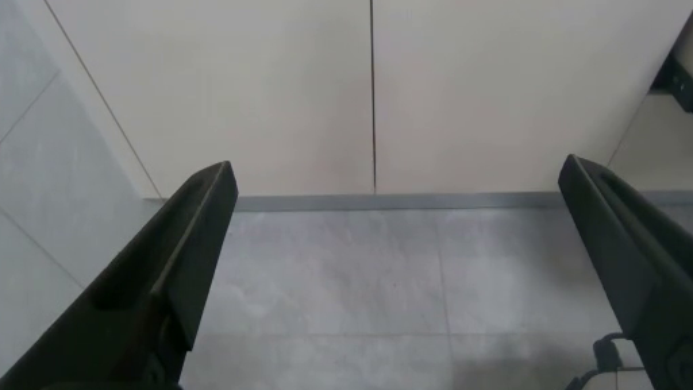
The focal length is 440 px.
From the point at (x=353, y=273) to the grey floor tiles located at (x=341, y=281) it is 3 cm.
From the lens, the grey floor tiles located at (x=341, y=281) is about 90 cm away.
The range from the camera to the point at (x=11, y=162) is 58 cm.
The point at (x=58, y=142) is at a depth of 66 cm.
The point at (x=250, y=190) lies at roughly 87 cm from the camera.
